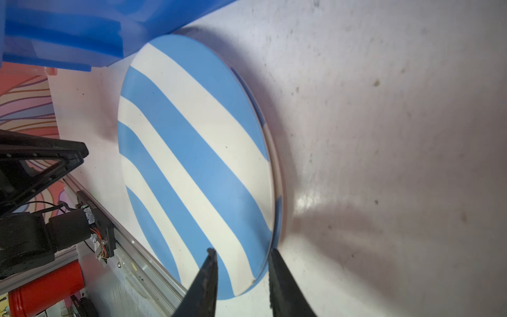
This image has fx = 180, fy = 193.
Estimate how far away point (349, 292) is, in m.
0.095
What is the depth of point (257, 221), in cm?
10.7
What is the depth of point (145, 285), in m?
0.276
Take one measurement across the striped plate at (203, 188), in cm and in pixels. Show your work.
True size ≈ 17.6 cm
Edges: (163, 36), (235, 296)
Size in the image = √((235 - 163)² + (296 - 36)²) = 270 px
